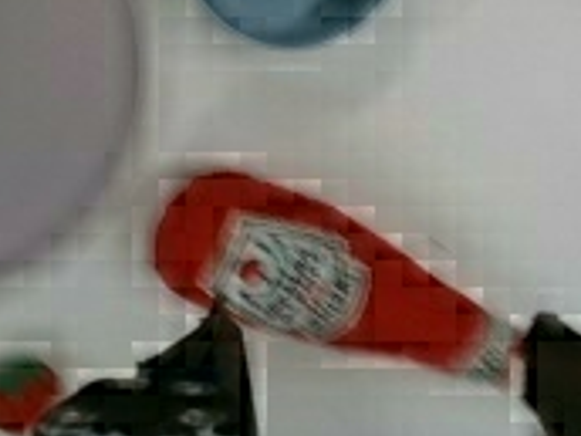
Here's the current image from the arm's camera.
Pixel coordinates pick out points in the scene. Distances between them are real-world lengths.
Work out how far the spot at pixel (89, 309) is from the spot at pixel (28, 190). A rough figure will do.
About 7 centimeters.
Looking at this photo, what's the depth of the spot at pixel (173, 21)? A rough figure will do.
54 centimeters or so.
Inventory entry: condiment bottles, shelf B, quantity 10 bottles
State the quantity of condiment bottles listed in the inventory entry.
10 bottles
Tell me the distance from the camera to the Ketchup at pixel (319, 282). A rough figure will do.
The camera is 51 centimeters from the Ketchup at pixel (319, 282).
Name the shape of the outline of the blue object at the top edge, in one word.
Round
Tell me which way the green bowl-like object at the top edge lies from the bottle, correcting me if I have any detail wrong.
It's blue, not green, and lies above the bottle.
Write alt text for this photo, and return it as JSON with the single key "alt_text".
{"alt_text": "A red ketchup bottle with a pale label lying on a white surface, with dark gripper fingers at the bottom edge of the view."}
